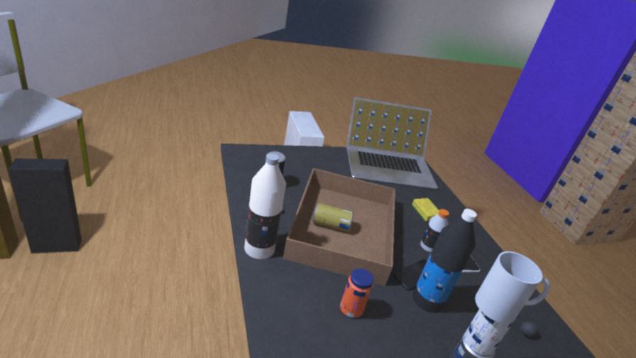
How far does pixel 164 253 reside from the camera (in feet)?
6.642

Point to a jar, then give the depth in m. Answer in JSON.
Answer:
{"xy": [357, 293], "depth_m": 0.994}

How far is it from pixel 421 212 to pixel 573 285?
1.535 metres

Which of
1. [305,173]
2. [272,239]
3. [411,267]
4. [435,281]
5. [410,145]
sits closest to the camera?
[435,281]

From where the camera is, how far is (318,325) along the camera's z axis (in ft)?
3.314

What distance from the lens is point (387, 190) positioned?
1460 mm

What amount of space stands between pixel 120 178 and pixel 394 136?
5.414ft

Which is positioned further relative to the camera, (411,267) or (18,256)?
(18,256)

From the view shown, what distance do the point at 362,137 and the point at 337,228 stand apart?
61.2 centimetres

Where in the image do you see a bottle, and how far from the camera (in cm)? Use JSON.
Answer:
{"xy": [434, 229], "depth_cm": 127.9}

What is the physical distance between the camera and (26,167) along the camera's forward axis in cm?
165.5

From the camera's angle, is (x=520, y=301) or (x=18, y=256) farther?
(x=18, y=256)

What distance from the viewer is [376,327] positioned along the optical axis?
103.7 centimetres

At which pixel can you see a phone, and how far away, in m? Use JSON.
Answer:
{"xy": [410, 274], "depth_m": 1.207}

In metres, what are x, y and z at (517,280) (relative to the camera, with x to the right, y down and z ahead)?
(0.367, 0.188, 0.759)

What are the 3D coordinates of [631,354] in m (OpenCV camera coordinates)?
(1.552, 0.867, 2.039)

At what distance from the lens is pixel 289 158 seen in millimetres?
1643

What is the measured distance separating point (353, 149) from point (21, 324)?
1484mm

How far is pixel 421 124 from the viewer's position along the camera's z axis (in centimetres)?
182.3

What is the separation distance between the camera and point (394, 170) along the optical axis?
5.570 feet

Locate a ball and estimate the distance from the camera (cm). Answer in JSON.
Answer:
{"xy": [529, 329], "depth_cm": 108.2}
